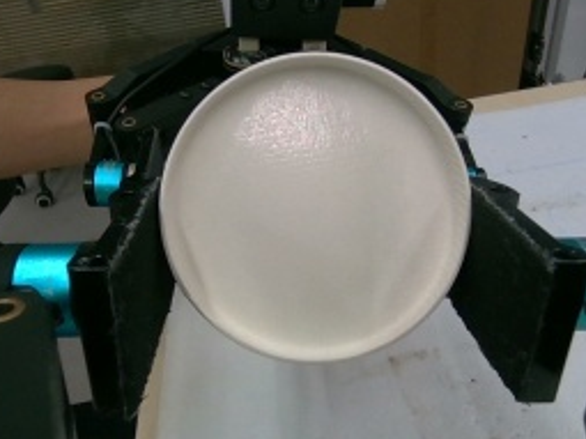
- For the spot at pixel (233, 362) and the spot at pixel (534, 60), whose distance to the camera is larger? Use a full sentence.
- Between the spot at pixel (233, 362) and the spot at pixel (534, 60), the more distant from the lens is the spot at pixel (534, 60).
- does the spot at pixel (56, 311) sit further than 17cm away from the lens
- No.
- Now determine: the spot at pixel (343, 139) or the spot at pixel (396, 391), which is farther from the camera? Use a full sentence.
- Comparing how far the spot at pixel (343, 139) and the spot at pixel (396, 391) are from the camera, the farther is the spot at pixel (396, 391).
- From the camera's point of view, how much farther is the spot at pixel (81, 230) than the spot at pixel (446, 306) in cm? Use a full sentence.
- The depth gap between the spot at pixel (446, 306) and the farther spot at pixel (81, 230) is 133.3cm.
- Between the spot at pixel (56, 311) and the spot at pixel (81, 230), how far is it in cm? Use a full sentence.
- Taking depth into account, the spot at pixel (81, 230) and the spot at pixel (56, 311) are 172.4cm apart.
